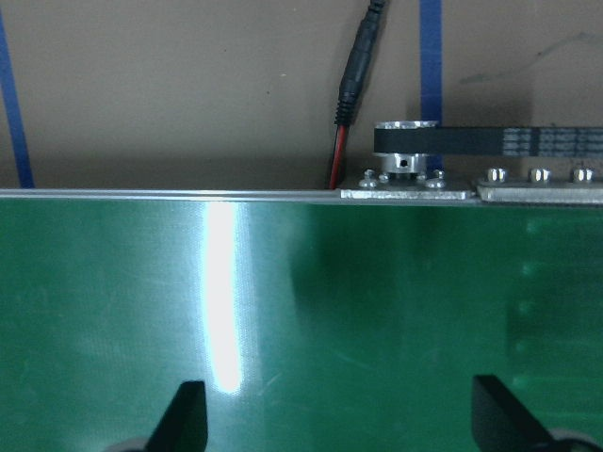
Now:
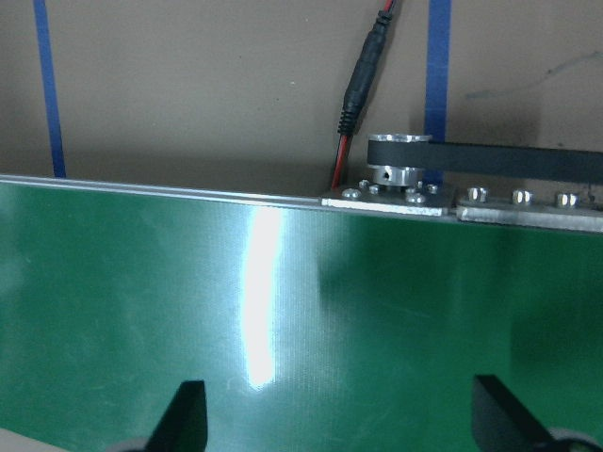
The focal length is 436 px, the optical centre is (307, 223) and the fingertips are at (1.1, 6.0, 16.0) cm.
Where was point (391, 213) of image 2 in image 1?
[415, 200]
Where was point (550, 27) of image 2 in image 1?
[538, 11]
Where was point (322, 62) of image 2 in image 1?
[313, 52]
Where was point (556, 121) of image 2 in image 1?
[548, 102]
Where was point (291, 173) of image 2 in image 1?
[288, 168]
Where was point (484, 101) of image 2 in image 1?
[478, 85]
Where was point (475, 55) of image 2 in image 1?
[467, 40]
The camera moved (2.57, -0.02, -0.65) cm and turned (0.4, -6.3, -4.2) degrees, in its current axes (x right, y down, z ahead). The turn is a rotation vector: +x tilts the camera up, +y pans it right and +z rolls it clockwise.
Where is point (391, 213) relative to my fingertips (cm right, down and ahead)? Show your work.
Match in image 1: (415, 200)
Lens distortion: small
With the camera's turn undone = (415, 200) rotated by (-0.4, 6.3, 4.2) degrees = (469, 212)
Shift in x = 469 - 391 = 78 px
Pixels from centre = 469 - 307 = 162 px
Depth = (focal length * move right - pixels from centre * move ahead) / shift = (436 * 2.57 - 162 * (-0.65)) / 78 = (1120.52 - (-105.3)) / 78 = 1225.82 / 78 = 15.7 cm
Right of the camera = (x - centre x) * depth / focal length = (391 - 307) * 15.7 / 436 = 3.0 cm
Down from the camera = (y - centre y) * depth / focal length = (213 - 223) * 15.7 / 436 = -0.4 cm
Offset = (right, down, depth) - fingertips = (3.0, -0.4, 15.7) - (1.1, 6.0, 16.0) = (1.9, -6.4, -0.3) cm
If I closed now, would that point be between the fingertips? no
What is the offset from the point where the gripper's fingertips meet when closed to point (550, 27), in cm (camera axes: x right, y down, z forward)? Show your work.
Match in image 1: (538, 11)
Lens distortion: small
With the camera's turn undone = (538, 11) rotated by (-0.4, 6.3, 4.2) degrees = (619, 20)
Shift in x = 619 - 550 = 69 px
Pixels from centre = 619 - 307 = 312 px
Depth = (focal length * move right - pixels from centre * move ahead) / shift = (436 * 2.57 - 312 * (-0.65)) / 69 = (1120.52 - (-202.8)) / 69 = 1323.32 / 69 = 19.2 cm
Right of the camera = (x - centre x) * depth / focal length = (550 - 307) * 19.2 / 436 = 10.7 cm
Down from the camera = (y - centre y) * depth / focal length = (27 - 223) * 19.2 / 436 = -8.6 cm
Offset = (right, down, depth) - fingertips = (10.7, -8.6, 19.2) - (1.1, 6.0, 16.0) = (9.6, -14.6, 3.2) cm
If I closed now, would that point be between the fingertips? no
